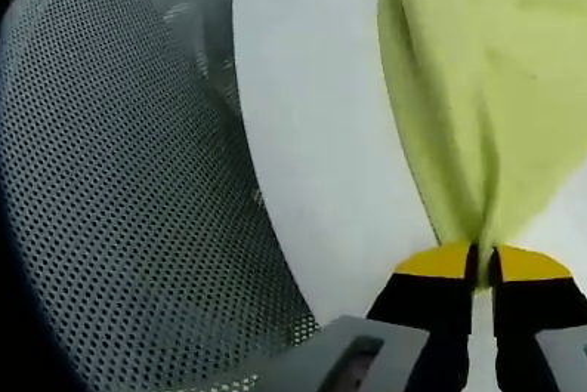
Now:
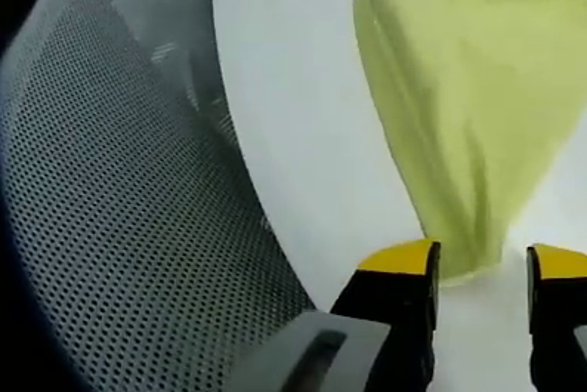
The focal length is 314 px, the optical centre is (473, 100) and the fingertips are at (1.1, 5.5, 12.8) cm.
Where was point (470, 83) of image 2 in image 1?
[494, 92]
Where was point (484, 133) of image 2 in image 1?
[502, 143]
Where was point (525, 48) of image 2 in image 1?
[553, 61]
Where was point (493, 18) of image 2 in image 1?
[524, 25]
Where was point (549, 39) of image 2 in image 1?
[578, 55]
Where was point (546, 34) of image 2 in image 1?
[576, 50]
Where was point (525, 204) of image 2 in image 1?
[533, 218]
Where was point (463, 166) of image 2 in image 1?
[479, 177]
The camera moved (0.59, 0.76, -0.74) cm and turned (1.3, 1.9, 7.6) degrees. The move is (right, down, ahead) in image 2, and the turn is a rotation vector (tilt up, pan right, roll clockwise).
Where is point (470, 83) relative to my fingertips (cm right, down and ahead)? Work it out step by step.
Match in image 1: (494, 92)
Lens distortion: small
Corrected for the turn = (494, 92) rotated by (-1.3, -1.9, -7.6) degrees = (483, 97)
Disparity in y = 97 - 83 = 14 px
Pixels from centre = 97 - 100 = -3 px
Depth = (focal length * move down - pixels from centre * move ahead) / disparity = (314 * 0.76 - (-3) * (-0.74)) / 14 = (238.64 - 2.22) / 14 = 236.42 / 14 = 16.9 cm
Right of the camera = (x - centre x) * depth / focal length = (470 - 473) * 16.9 / 314 = -0.2 cm
Down from the camera = (y - centre y) * depth / focal length = (83 - 100) * 16.9 / 314 = -0.9 cm
From the fingertips = (right, down, depth) - fingertips = (-0.2, -0.9, 16.9) - (1.1, 5.5, 12.8) = (-1.3, -6.4, 4.1) cm
If I closed now, would that point be between the fingertips? no
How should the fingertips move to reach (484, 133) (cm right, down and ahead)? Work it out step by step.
Match in image 1: (502, 143)
Lens distortion: small
Corrected for the turn = (502, 143) rotated by (-1.3, -1.9, -7.6) degrees = (498, 147)
Disparity in x = 498 - 484 = 14 px
Pixels from centre = 498 - 473 = 25 px
Depth = (focal length * move right - pixels from centre * move ahead) / disparity = (314 * 0.59 - 25 * (-0.74)) / 14 = (185.26 - (-18.5)) / 14 = 203.76 / 14 = 14.6 cm
Right of the camera = (x - centre x) * depth / focal length = (484 - 473) * 14.6 / 314 = 0.5 cm
Down from the camera = (y - centre y) * depth / focal length = (133 - 100) * 14.6 / 314 = 1.5 cm
From the fingertips = (right, down, depth) - fingertips = (0.5, 1.5, 14.6) - (1.1, 5.5, 12.8) = (-0.6, -4.0, 1.8) cm
If I closed now, would that point be between the fingertips? no
